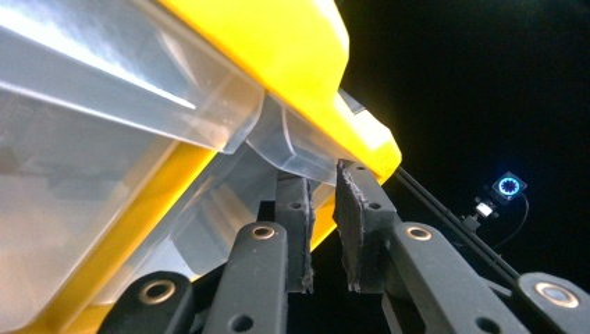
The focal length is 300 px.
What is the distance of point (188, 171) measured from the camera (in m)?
0.074

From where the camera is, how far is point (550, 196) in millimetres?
932

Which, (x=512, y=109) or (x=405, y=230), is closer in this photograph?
(x=405, y=230)

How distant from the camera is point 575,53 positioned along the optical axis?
87.7 centimetres

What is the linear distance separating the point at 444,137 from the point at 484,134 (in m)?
0.125

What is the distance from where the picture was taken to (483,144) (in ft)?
3.362

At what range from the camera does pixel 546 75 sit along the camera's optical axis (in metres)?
0.924

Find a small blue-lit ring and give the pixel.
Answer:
(509,187)

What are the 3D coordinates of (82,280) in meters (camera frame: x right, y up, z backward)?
(-0.059, -0.031, -0.083)

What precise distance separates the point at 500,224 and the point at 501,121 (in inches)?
13.41

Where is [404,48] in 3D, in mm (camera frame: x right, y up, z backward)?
(408, 446, -1124)

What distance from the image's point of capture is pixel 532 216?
0.950 m

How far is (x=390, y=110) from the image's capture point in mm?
1175

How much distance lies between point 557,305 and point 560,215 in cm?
117.1

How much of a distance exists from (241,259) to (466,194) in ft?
3.737

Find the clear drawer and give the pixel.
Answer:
(103, 139)

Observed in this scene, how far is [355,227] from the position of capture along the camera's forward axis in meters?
0.080

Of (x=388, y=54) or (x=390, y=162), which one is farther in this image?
(x=388, y=54)
